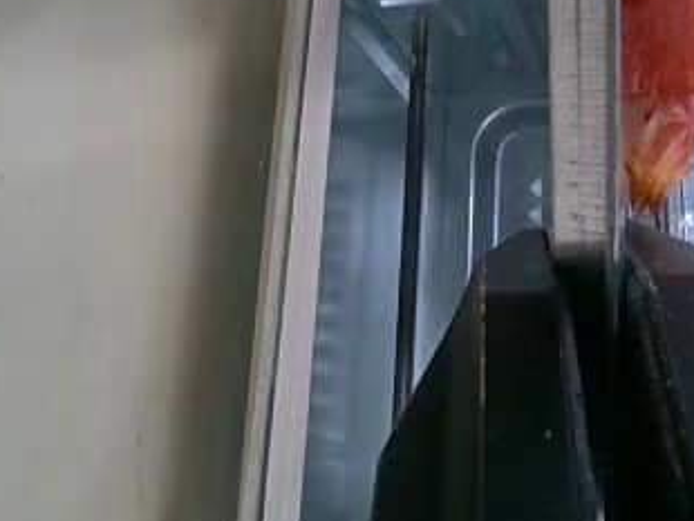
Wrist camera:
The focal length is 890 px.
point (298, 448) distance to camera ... 23.9 centimetres
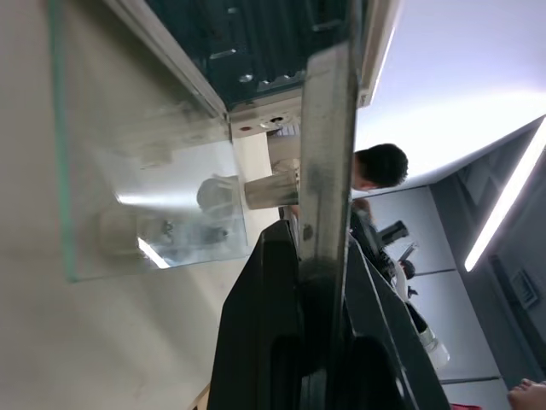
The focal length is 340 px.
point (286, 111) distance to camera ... 36.4 centimetres
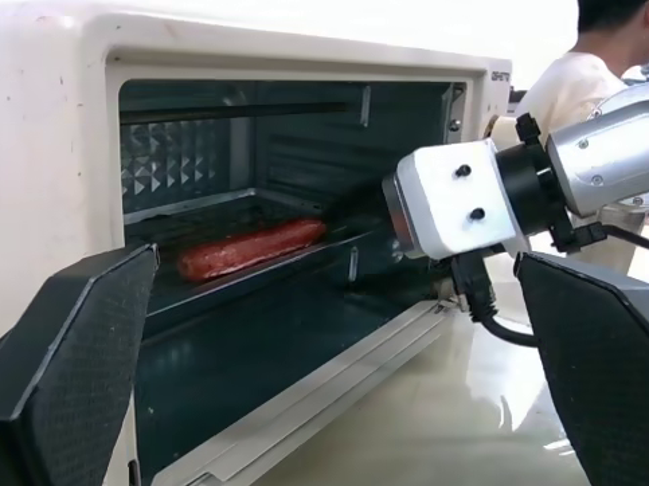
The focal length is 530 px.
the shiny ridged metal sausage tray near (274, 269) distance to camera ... 30.1 centimetres
